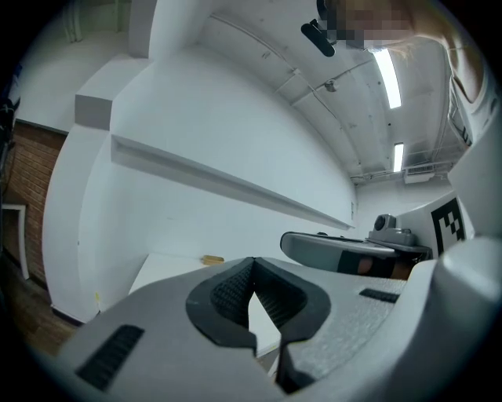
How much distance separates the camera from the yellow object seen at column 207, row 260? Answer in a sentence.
The depth is 815 millimeters.
